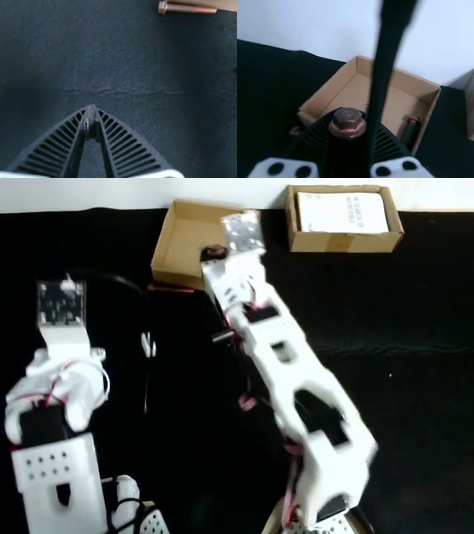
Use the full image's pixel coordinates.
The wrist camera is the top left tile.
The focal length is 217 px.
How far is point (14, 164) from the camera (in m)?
0.081
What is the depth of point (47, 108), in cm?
26.0
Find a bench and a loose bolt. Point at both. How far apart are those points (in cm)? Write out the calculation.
Bench: at (55, 42), depth ≈ 28.6 cm
Loose bolt: at (187, 7), depth ≈ 28.3 cm
Difference in the image plane ≈ 17.8 cm
Depth difference = 28.6 − 28.3 = 0.3 cm
Total distance = √(difference in the image plane² + depth difference²) = √(17.8² + 0.3²) = 17.8 cm
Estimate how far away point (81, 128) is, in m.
0.113
